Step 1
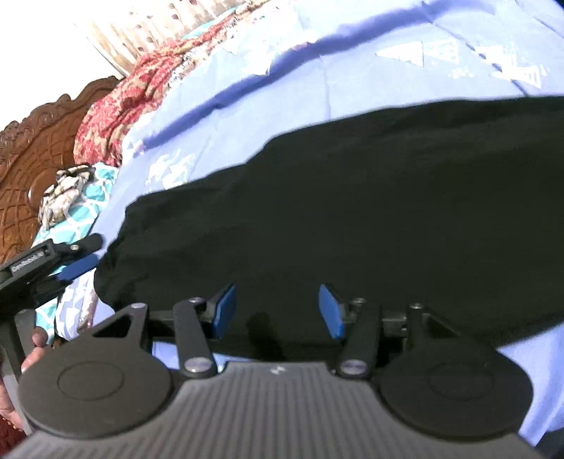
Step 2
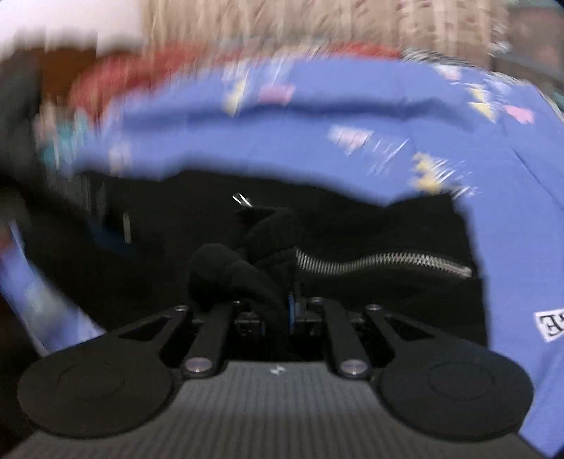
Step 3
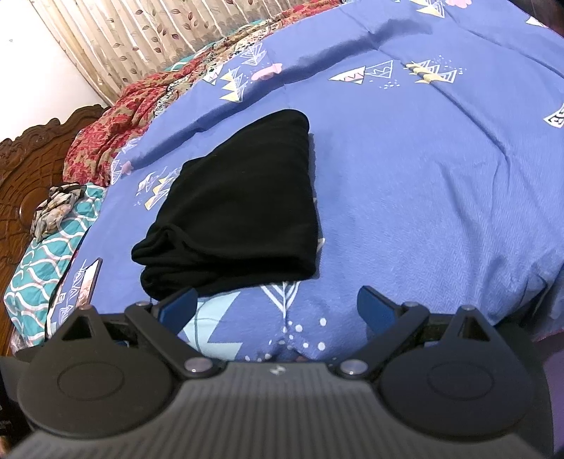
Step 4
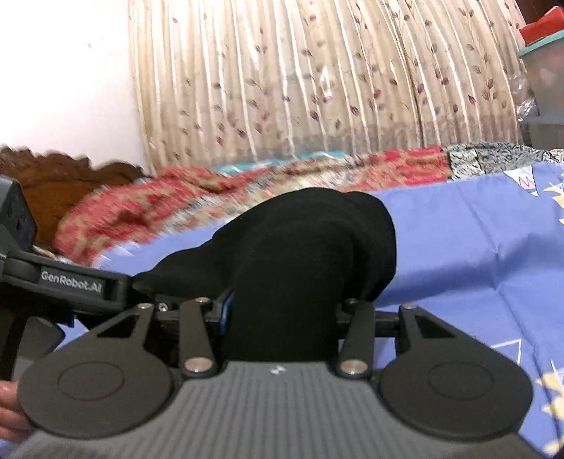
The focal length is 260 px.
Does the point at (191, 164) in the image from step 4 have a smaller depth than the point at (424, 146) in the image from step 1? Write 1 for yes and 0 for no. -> 0
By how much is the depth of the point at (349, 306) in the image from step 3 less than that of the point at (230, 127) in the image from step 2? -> 34.8 cm
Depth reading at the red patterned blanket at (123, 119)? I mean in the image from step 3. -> 91.5 cm
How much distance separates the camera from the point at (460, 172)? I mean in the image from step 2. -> 30.4 cm
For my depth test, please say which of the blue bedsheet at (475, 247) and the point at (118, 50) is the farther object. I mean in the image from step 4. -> The point at (118, 50)
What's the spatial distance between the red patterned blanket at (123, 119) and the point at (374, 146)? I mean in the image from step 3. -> 104.9 cm
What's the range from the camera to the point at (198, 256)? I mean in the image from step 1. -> 25.0 cm
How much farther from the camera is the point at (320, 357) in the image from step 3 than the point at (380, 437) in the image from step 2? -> 15.6 cm
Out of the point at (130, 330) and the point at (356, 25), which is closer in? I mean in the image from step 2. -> The point at (130, 330)
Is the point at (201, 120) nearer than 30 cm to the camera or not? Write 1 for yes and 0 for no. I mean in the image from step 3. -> 0
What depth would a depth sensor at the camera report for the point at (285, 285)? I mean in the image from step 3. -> 23.2 cm
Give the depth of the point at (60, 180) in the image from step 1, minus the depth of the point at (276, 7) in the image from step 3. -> -39.2 cm
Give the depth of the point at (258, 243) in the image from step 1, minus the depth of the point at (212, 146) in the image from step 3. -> -34.7 cm
